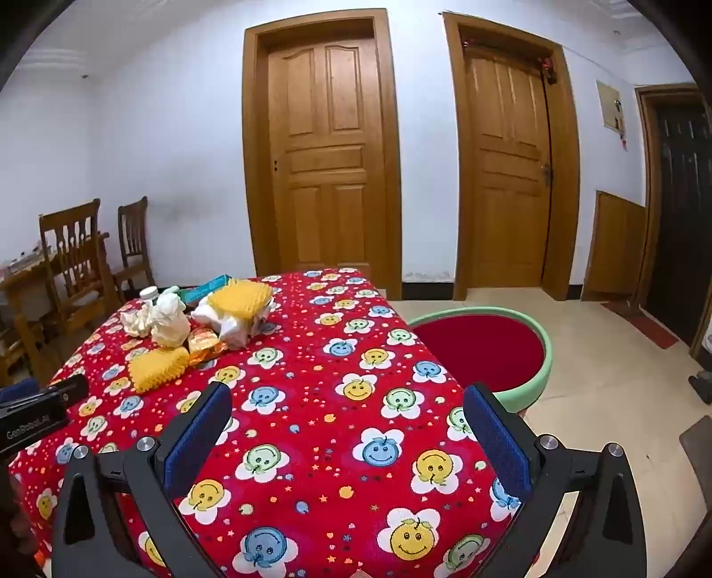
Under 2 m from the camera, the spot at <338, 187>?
Yep

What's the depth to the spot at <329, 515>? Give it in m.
0.13 m

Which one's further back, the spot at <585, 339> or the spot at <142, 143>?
The spot at <142, 143>

